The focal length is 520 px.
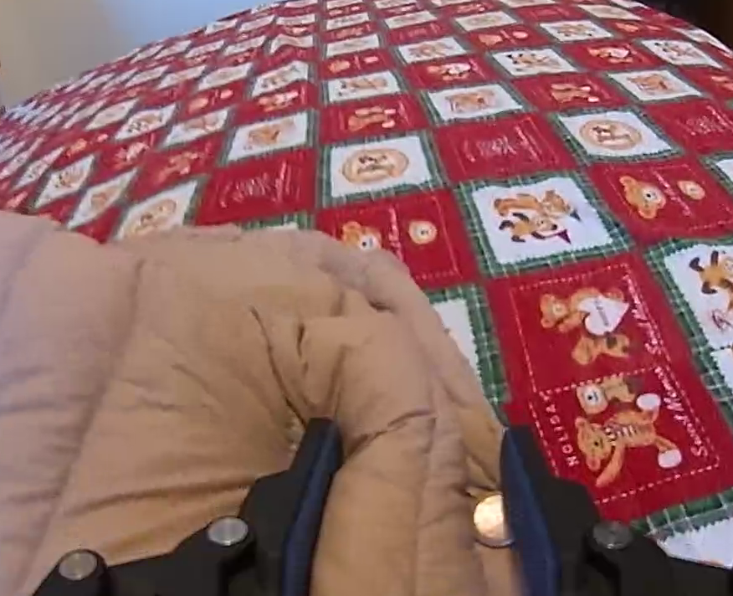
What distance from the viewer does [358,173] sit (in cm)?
38.6

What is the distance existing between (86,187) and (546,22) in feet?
2.036

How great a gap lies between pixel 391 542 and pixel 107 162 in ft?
1.985

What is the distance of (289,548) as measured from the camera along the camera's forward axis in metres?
0.073

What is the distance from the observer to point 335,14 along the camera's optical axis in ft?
2.873

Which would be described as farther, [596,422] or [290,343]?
[596,422]

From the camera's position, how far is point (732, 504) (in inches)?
6.16

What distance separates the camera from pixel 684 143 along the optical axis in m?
0.340

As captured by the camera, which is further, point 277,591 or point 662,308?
point 662,308

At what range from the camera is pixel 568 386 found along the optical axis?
22.1cm

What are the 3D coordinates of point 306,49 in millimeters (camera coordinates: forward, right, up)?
(697, -95, 367)

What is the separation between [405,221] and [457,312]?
9.0cm

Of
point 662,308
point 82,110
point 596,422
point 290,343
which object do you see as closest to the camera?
point 290,343

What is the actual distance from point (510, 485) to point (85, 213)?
0.512 meters

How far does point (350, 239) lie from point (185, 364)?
0.750ft

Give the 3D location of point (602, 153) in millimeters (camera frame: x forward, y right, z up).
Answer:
(347, 176, 110)

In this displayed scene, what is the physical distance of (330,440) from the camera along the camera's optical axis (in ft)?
0.329

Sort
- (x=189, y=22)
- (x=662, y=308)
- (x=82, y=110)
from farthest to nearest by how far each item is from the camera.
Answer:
(x=189, y=22) → (x=82, y=110) → (x=662, y=308)

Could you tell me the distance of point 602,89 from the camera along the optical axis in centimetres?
43.0

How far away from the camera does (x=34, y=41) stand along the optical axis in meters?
1.643

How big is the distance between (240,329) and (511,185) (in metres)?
0.271

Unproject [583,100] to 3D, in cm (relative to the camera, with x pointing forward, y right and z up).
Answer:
(42.0, 19.7, 18.5)

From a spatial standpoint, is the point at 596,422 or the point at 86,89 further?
the point at 86,89
